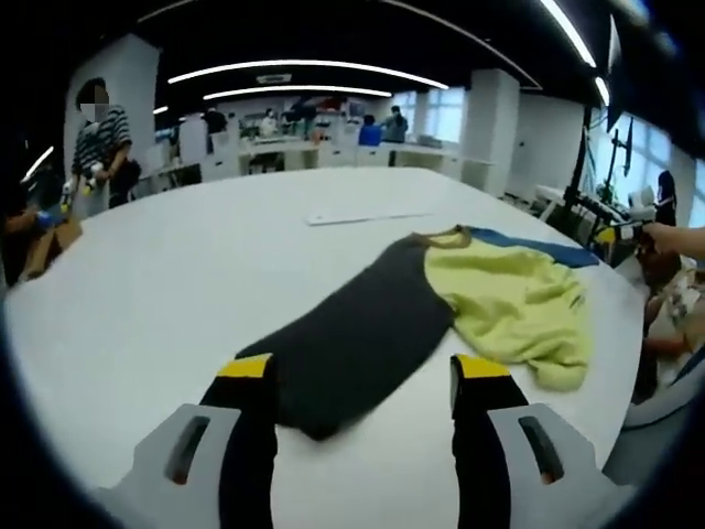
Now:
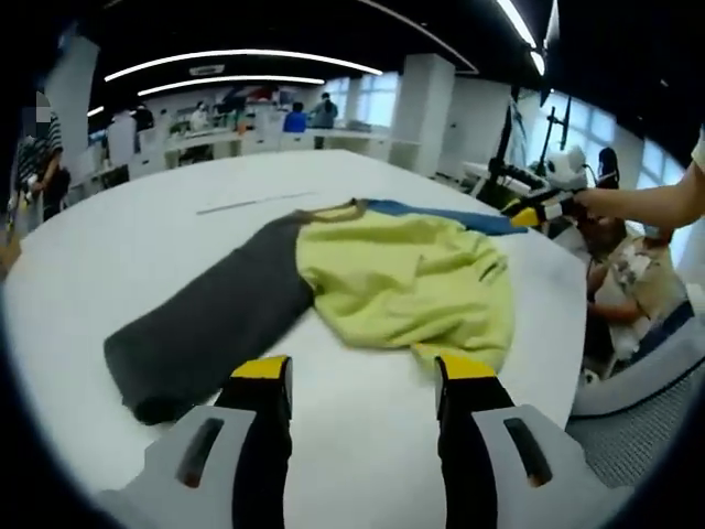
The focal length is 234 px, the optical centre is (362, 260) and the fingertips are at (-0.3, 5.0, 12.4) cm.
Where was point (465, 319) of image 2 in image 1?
[563, 341]
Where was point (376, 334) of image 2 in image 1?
[505, 352]
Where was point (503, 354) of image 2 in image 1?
[585, 370]
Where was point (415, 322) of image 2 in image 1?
[530, 343]
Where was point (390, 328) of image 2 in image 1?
[514, 348]
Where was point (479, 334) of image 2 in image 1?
[572, 354]
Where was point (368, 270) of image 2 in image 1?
[494, 298]
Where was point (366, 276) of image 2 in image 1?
[492, 302]
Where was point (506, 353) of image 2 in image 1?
[586, 370]
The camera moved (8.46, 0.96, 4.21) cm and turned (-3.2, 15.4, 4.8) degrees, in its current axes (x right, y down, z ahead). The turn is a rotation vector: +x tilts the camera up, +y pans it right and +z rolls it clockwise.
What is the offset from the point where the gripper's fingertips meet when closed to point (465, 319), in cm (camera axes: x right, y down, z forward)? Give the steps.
Same point in image 1: (563, 341)
Lens distortion: too large to triangulate
Estimated depth ~ 19.2 cm
Right of the camera ~ 9.3 cm
Down from the camera ~ 5.3 cm
Offset = (right, down, depth) - fingertips = (9.3, 5.3, 19.2) - (-0.3, 5.0, 12.4) = (9.6, 0.3, 6.8) cm
Is that point where the fingertips would close? no
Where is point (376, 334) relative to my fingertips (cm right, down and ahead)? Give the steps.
Same point in image 1: (505, 352)
Lens distortion: too large to triangulate
Estimated depth ~ 18.7 cm
Right of the camera ~ 1.1 cm
Down from the camera ~ 6.2 cm
Offset = (right, down, depth) - fingertips = (1.1, 6.2, 18.7) - (-0.3, 5.0, 12.4) = (1.4, 1.2, 6.3) cm
Is that point where the fingertips would close? no
